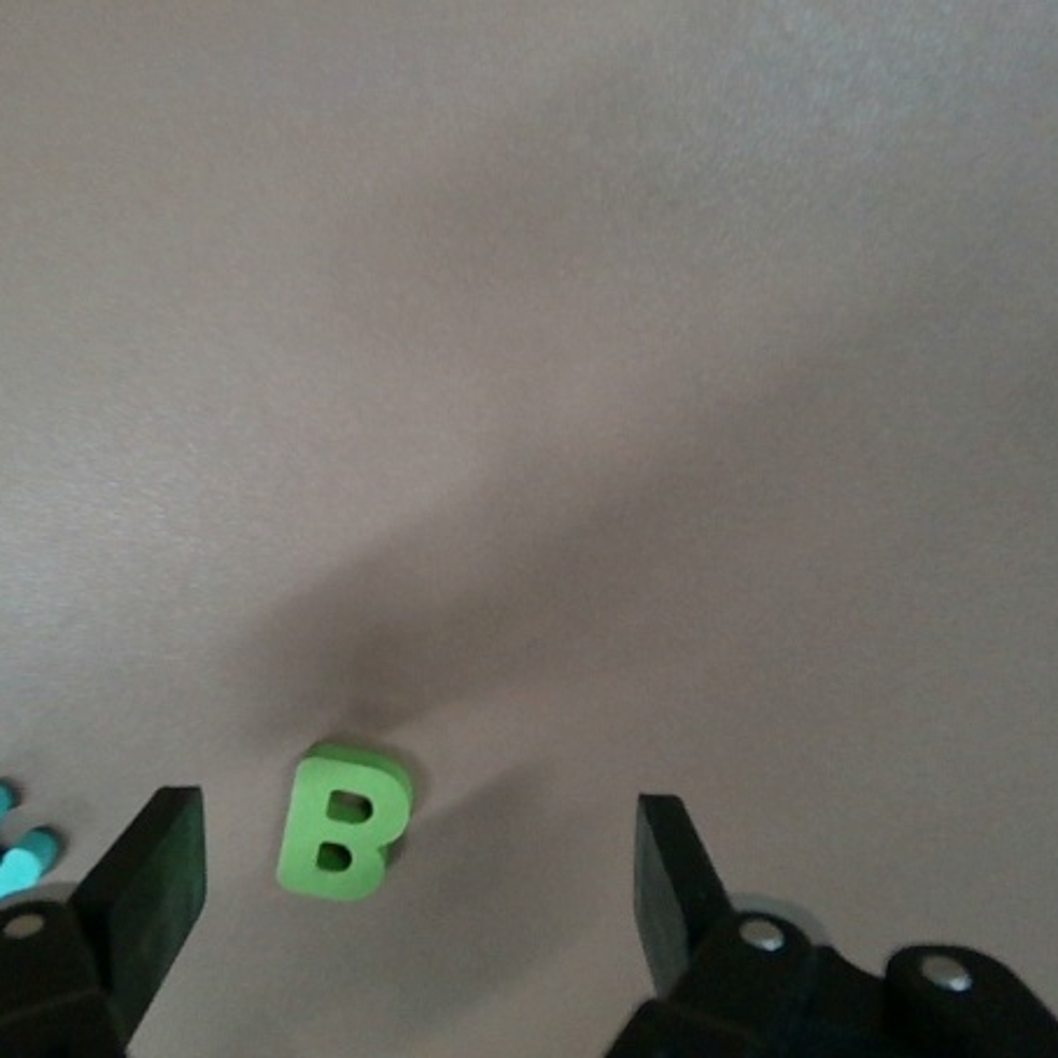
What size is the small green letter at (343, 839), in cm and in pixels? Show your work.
Real size: about 3.2 cm
Opposite edges: (332, 897), (361, 751)
Size in the image = sqrt((361 - 332)^2 + (897 - 751)^2) = 149 px
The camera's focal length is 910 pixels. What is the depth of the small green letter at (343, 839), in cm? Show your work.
Distance from the camera = focal length * real size / size in the image = 910 * 3.2 / 149 = 19.5 cm
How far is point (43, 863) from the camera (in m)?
0.191
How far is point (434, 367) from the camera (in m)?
0.183
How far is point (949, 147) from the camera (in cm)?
17.8
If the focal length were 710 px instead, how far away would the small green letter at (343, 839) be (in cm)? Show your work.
Distance from the camera = focal length * real size / size in the image = 710 * 3.2 / 149 = 15.2 cm
